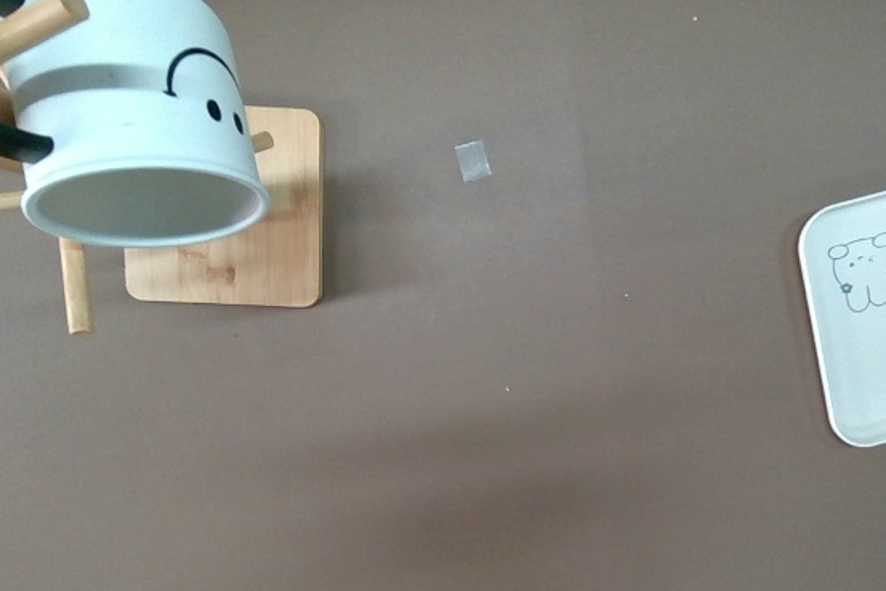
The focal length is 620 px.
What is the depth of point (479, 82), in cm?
51.0
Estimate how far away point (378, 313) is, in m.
0.54
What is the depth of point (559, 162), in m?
0.52
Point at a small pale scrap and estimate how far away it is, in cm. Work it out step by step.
Position in the image: (471, 156)
Edge pixels: (468, 142), (478, 180)
Span in the image = sqrt((478 - 468)^2 + (180 - 142)^2) = 39 px
Actual span ≈ 3.2 cm
Distance from the camera = focal length * actual span / span in the image = 620 * 3.2 / 39 = 50.9 cm
